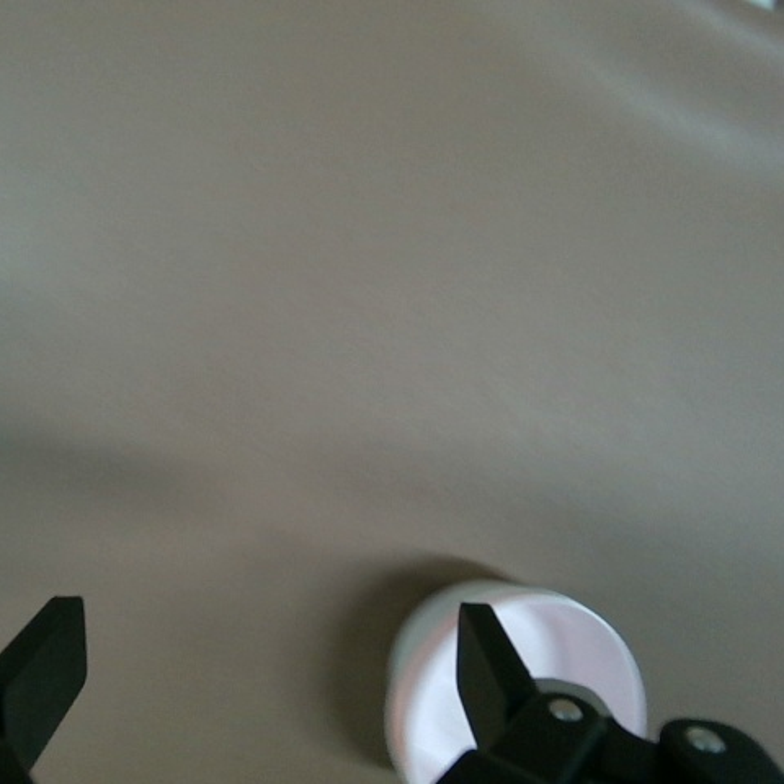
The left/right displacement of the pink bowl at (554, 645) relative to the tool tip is 12.9 centimeters to the right.
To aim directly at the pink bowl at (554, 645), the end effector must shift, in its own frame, down.
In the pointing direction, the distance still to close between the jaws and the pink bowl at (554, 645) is 14.0 centimeters.
